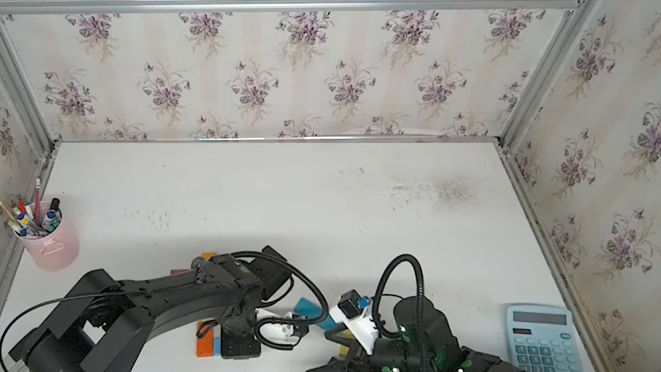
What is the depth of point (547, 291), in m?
0.983
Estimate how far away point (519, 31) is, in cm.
106.2
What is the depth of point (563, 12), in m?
1.002
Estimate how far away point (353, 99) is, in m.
1.212
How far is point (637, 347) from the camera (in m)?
0.879
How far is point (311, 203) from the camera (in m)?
1.117
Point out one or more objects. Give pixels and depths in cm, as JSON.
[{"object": "pink pen cup", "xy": [57, 249], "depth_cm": 94.9}, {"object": "pens in cup", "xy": [38, 219], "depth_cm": 97.0}]
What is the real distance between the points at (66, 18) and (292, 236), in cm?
66.5
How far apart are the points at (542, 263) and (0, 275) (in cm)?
115.3
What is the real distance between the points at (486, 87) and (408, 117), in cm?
19.3
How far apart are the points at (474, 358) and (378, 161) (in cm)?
67.7
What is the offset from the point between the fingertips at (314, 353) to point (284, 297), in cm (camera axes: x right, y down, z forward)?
-5.2, -9.7, -1.8
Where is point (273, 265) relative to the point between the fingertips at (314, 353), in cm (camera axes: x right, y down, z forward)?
-7.0, -16.0, -7.9
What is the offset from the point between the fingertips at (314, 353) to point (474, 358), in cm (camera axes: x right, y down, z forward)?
20.1, -4.4, -14.7
